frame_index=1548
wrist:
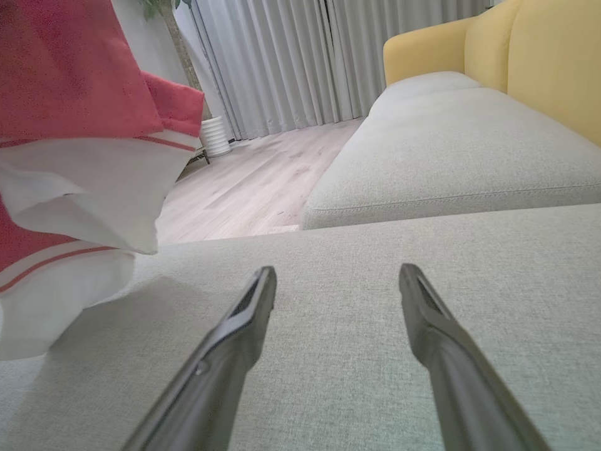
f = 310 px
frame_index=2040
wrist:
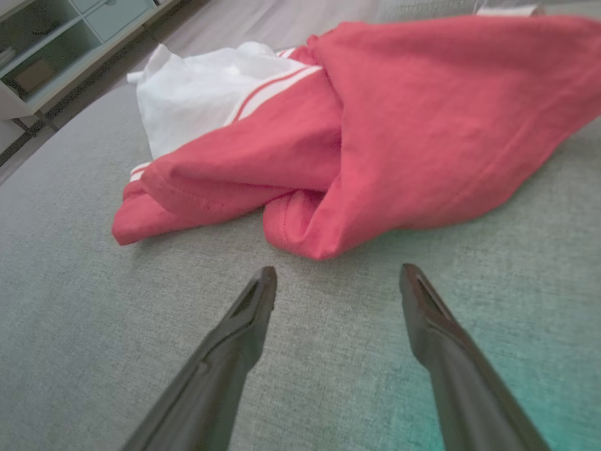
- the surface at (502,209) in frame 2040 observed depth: 127 mm
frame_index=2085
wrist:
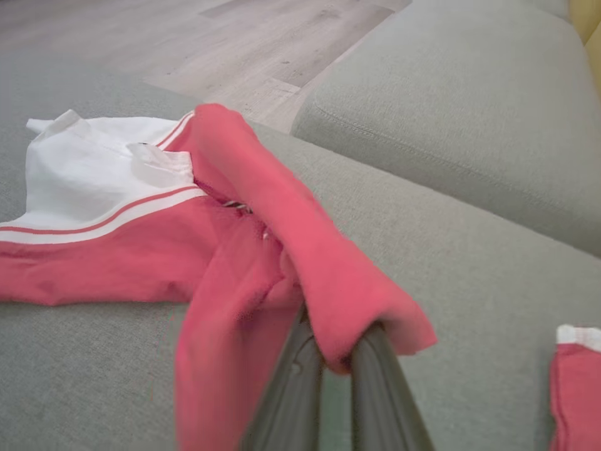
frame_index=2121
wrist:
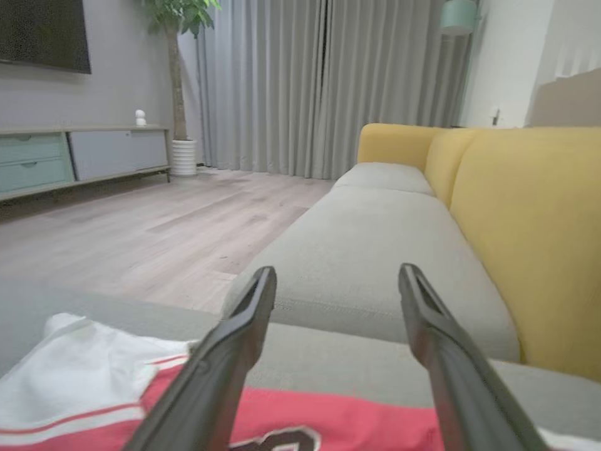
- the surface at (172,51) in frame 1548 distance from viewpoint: 3220 mm
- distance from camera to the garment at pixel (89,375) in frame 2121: 291 mm
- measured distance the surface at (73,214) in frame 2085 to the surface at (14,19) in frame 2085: 1768 mm
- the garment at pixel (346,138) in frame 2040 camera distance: 131 mm
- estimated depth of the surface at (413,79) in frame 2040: 135 mm
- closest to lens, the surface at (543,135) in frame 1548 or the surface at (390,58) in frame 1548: the surface at (543,135) in frame 1548
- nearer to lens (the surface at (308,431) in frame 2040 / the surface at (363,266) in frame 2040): the surface at (308,431) in frame 2040
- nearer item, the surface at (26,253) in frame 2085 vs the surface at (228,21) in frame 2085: the surface at (26,253) in frame 2085
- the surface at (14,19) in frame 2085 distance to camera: 1405 mm
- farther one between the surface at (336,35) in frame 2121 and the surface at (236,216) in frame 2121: the surface at (336,35) in frame 2121
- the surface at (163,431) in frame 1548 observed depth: 62 mm
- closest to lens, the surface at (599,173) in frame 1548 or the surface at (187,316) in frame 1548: the surface at (187,316) in frame 1548
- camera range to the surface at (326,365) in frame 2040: 124 mm
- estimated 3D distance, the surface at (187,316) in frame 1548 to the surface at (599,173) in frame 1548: 588 mm
